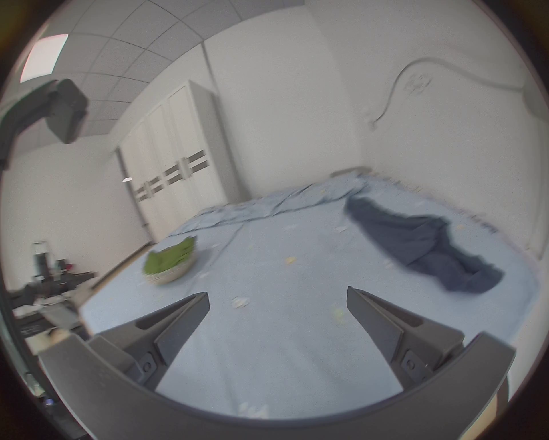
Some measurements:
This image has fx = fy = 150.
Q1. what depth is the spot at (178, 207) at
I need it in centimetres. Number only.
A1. 172.3

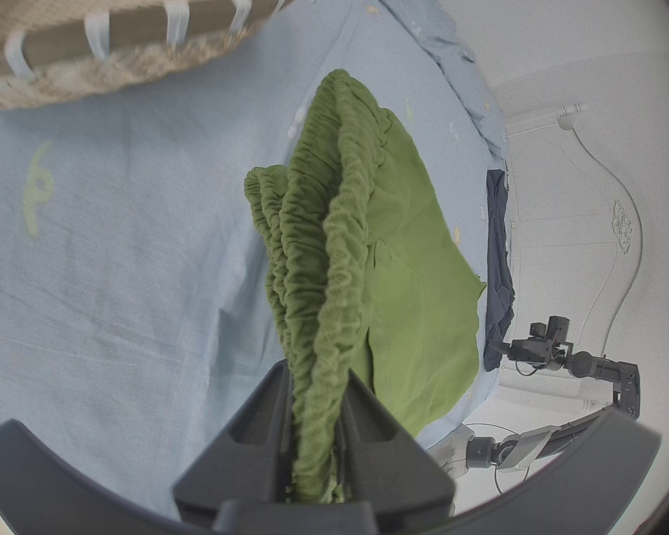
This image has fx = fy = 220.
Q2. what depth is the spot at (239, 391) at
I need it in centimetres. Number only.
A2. 13.1

